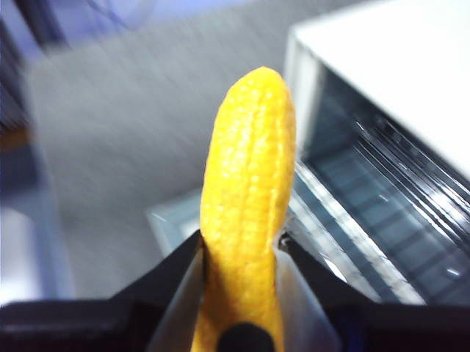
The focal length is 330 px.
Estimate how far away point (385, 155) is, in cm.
41.0
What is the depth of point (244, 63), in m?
0.536
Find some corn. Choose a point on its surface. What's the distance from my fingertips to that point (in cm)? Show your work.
Where the fingertips would meet: at (240, 238), depth ≈ 13.4 cm
Corn: at (250, 159), depth ≈ 11.4 cm
Ahead = object depth − fingertip depth = 11.4 − 13.4 = -2.0 cm
Right of the fingertips ≈ 0.4 cm
Down from the fingertips ≈ -3.1 cm
Total distance = √(ahead² + right² + down²) = √((-2.0)² + 0.4² + (-3.1)²) = 3.7 cm
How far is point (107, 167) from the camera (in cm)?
41.2
